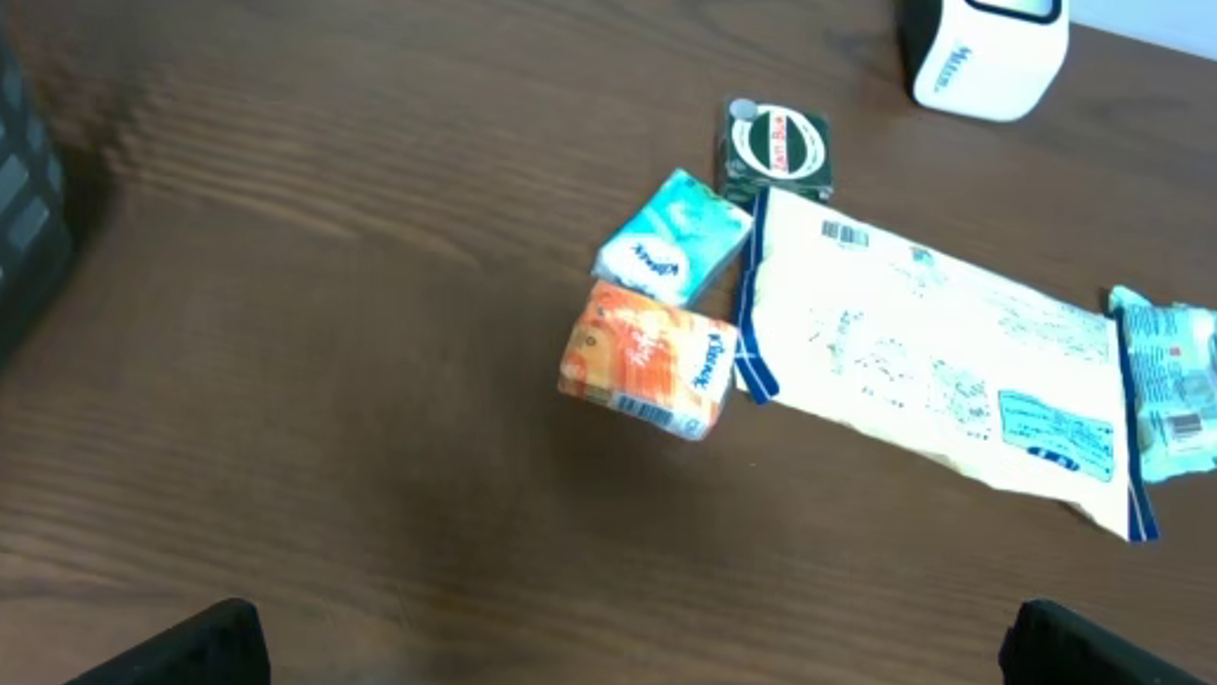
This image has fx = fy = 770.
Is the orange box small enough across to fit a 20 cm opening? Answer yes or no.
yes
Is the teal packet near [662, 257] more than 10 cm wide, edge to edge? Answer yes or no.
no
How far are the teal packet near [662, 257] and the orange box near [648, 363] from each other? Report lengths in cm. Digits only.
5.8
